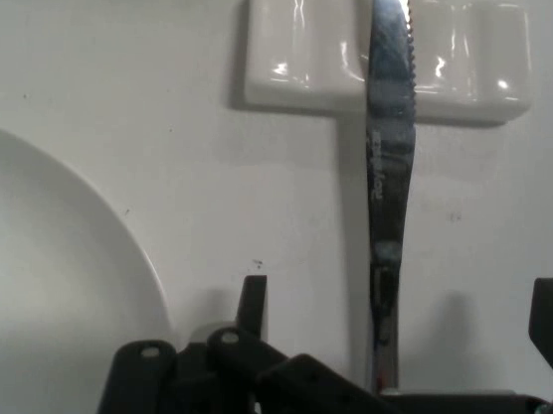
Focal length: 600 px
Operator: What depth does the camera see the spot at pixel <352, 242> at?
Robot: 8.5 in
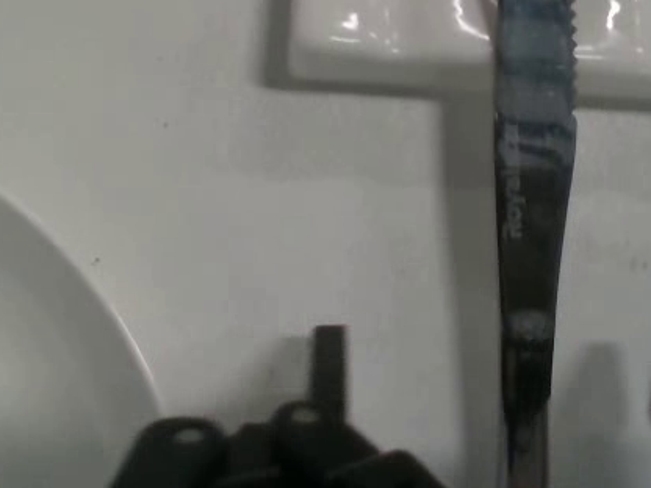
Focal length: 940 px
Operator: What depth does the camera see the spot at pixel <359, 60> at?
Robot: 7.5 in
